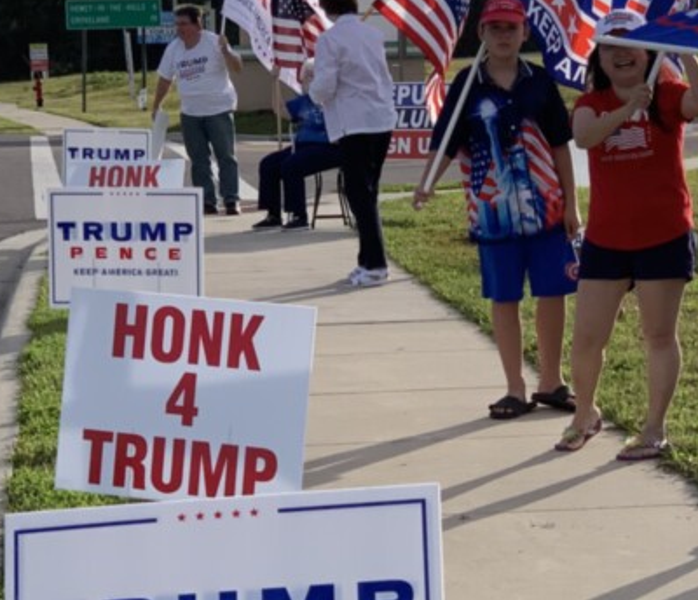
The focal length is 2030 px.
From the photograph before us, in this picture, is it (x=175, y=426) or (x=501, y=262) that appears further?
(x=501, y=262)

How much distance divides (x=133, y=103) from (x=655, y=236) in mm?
46727

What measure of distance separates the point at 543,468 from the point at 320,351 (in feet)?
10.4

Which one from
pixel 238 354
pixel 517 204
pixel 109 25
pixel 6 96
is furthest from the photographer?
pixel 6 96

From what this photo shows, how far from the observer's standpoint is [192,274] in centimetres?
952

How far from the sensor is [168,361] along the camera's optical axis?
4814mm

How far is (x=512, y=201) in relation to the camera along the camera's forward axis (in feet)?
27.5

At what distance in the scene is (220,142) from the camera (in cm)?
1754

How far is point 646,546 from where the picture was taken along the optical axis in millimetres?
6551

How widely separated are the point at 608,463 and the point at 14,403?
2.99 metres

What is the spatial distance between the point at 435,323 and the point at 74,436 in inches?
260

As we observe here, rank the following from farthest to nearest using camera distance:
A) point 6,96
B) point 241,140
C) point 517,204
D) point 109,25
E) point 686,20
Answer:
point 6,96
point 109,25
point 241,140
point 517,204
point 686,20

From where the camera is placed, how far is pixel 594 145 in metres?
7.51

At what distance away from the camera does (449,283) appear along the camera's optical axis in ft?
42.4

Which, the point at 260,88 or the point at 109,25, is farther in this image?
the point at 109,25

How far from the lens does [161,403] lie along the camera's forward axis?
4831 mm

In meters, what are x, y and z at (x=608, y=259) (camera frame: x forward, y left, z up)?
(7.69, -0.98, 0.16)

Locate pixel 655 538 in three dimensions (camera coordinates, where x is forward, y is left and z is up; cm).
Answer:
(666, -100, -78)

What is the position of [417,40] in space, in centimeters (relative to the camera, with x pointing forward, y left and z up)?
(1267, -43, 162)

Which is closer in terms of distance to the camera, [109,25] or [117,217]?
[117,217]

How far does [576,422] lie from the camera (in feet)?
26.3

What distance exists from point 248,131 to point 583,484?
88.2ft

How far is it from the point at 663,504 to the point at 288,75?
10742 millimetres
